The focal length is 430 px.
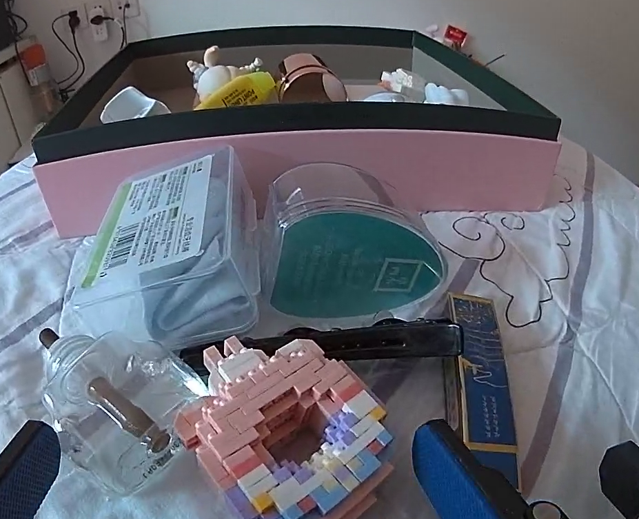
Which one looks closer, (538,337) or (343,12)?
(538,337)

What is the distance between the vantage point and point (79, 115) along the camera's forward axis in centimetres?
21.5

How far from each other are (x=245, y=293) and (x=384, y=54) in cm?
33.9

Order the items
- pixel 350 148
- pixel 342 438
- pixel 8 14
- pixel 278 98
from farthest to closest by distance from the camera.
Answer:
1. pixel 8 14
2. pixel 278 98
3. pixel 350 148
4. pixel 342 438

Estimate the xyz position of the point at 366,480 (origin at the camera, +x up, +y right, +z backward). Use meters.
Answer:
(-0.054, 0.014, -0.096)

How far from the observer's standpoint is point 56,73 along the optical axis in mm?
1100

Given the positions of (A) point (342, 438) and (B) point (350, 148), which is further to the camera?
(B) point (350, 148)

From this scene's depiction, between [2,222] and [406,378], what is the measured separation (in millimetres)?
236

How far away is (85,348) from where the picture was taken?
116 millimetres

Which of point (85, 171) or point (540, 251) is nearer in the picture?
point (85, 171)

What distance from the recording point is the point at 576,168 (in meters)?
0.284

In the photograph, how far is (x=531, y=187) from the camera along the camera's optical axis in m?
0.225

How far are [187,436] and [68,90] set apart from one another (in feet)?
4.723

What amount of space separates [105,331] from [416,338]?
3.95 inches

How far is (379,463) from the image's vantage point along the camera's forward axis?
0.322 ft

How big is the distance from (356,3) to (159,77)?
109.3 centimetres

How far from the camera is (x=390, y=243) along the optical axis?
14.4cm

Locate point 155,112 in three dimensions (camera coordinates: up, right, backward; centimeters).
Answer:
(8.1, -8.4, -20.6)

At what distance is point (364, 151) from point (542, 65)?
1.654 meters

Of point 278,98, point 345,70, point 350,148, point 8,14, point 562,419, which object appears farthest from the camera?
point 8,14

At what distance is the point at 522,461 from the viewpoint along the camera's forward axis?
4.64 inches

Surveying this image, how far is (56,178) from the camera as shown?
0.578 feet

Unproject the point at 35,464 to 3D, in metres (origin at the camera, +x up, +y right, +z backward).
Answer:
(-0.048, -0.065, -0.074)
